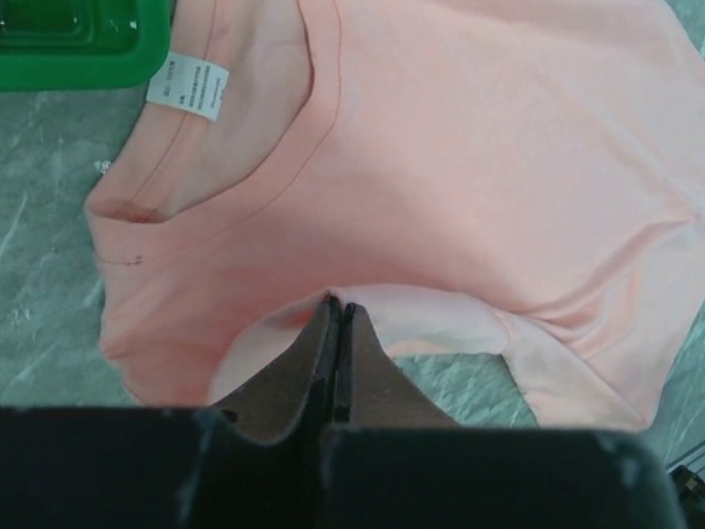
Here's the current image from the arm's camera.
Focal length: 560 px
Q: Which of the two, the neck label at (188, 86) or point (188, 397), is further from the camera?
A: point (188, 397)
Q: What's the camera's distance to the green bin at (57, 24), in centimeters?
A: about 22.7 cm
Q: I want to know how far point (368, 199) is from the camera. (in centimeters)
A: about 33.9 cm
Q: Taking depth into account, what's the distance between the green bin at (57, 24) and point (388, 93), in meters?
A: about 0.173 m
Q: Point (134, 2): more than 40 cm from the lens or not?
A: no
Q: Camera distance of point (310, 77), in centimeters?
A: about 29.6 cm
